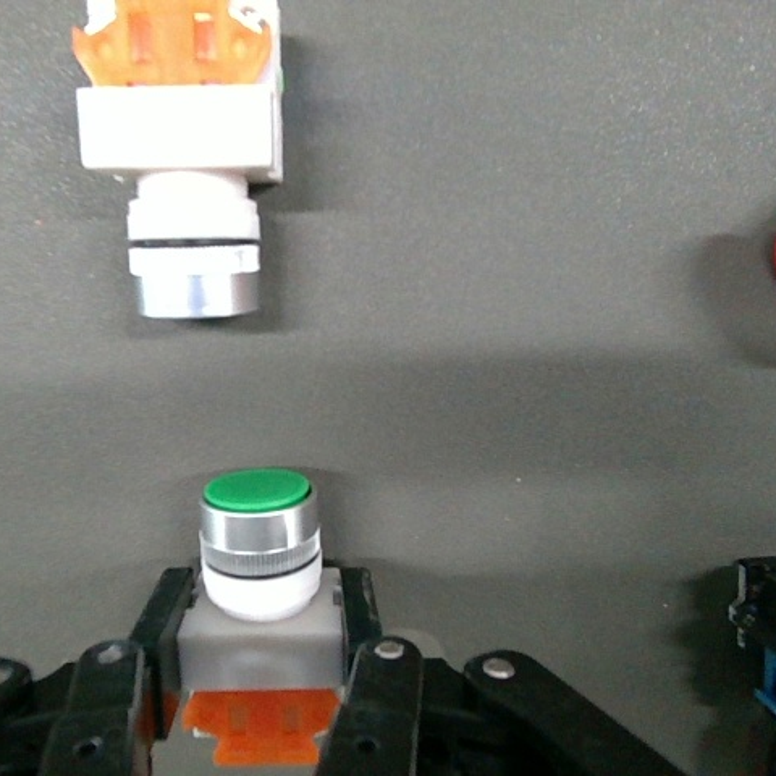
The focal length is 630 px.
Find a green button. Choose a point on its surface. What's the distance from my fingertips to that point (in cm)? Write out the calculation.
Where the fingertips would meet: at (268, 631), depth ~ 16.4 cm
Green button: at (249, 489), depth ~ 14.6 cm
Ahead = object depth - fingertip depth = 14.6 - 16.4 = -1.8 cm
Right of the fingertips ~ -0.3 cm
Down from the fingertips ~ -4.0 cm
Straight-line distance = sqrt(ahead**2 + right**2 + down**2) = sqrt((-1.8)**2 + (-0.3)**2 + (-4.0)**2) = 4.4 cm
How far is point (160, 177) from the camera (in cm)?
12.4
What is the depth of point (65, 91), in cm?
14.3
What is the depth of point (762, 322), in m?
0.15
